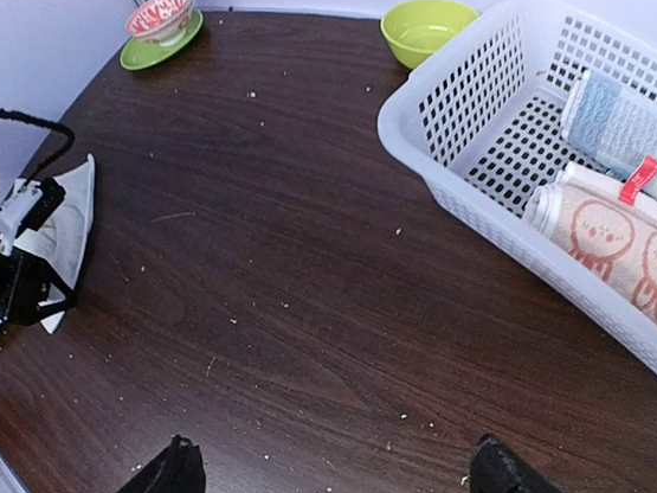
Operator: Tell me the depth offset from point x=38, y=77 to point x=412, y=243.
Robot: -19.7 centimetres
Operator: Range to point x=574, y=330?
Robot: 27.1 centimetres
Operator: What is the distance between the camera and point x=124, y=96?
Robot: 52.1 centimetres
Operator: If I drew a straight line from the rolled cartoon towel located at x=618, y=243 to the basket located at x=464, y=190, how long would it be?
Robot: 12.5 centimetres
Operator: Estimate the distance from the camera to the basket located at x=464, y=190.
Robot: 22.5 centimetres
